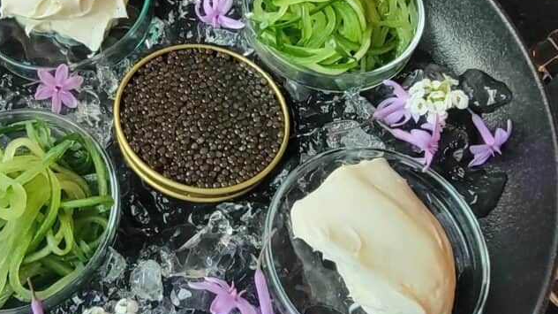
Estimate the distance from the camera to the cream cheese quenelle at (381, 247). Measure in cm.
36.0 centimetres
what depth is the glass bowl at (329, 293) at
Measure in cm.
37.5 centimetres
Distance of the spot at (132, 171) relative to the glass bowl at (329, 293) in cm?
9.4 centimetres
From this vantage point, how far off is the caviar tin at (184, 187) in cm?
39.6 centimetres
